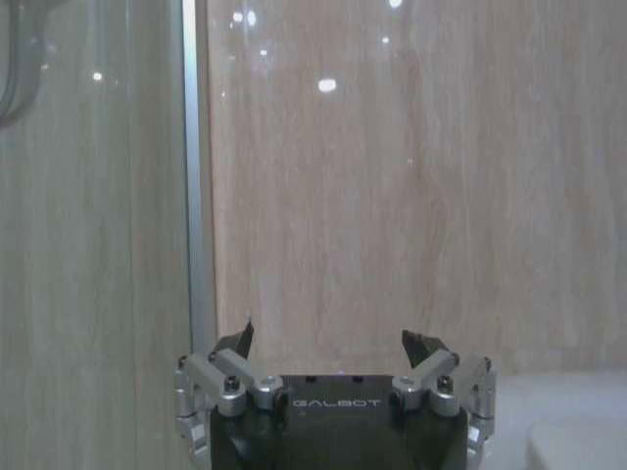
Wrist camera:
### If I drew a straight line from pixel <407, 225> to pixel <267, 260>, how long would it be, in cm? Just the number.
21.0

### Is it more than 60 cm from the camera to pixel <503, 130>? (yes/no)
No

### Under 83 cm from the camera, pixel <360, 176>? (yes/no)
Yes

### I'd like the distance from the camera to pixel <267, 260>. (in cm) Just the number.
47.9

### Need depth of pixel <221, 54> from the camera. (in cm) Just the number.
51.1

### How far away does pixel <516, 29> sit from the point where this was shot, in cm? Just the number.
47.4

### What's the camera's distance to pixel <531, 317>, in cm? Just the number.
43.7

